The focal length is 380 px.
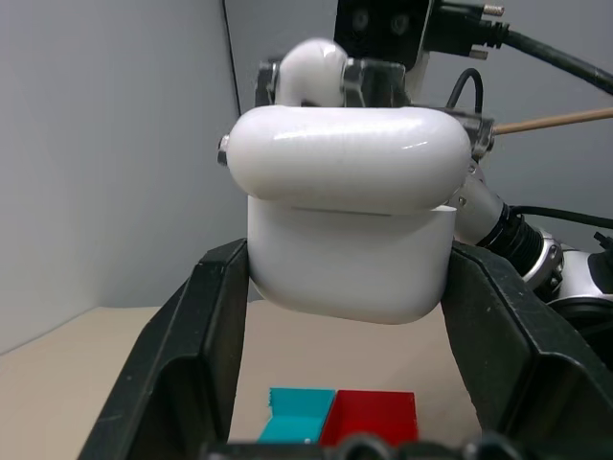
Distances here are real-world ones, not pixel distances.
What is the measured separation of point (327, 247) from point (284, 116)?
0.031 metres

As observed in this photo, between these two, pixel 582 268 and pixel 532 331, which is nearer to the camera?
pixel 532 331

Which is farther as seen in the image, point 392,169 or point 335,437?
point 335,437

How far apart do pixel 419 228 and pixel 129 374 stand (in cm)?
6.2

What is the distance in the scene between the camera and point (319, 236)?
0.088 meters

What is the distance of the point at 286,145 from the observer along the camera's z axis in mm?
75

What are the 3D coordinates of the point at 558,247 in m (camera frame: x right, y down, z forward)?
(0.186, 0.012, 0.275)

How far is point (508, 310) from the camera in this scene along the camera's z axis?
6.5 cm

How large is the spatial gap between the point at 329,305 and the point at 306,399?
1.027 ft

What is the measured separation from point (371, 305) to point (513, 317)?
0.033 metres

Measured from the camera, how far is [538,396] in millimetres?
62

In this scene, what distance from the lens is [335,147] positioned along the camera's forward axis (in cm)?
7.3

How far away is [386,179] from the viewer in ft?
0.237

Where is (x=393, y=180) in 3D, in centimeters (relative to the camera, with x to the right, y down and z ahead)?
(1.7, -1.0, 7.2)

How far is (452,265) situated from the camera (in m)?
0.089

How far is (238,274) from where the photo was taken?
88 mm

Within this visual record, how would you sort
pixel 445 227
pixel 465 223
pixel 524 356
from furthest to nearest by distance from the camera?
pixel 465 223
pixel 445 227
pixel 524 356

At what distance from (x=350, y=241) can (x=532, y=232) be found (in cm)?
24.4

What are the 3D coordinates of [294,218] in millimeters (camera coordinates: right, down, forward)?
(-3, -3, 88)

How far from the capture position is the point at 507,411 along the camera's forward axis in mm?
65

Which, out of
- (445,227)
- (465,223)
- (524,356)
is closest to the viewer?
(524,356)

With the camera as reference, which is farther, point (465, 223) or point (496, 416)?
point (465, 223)

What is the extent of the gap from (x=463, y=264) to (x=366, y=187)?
0.030m
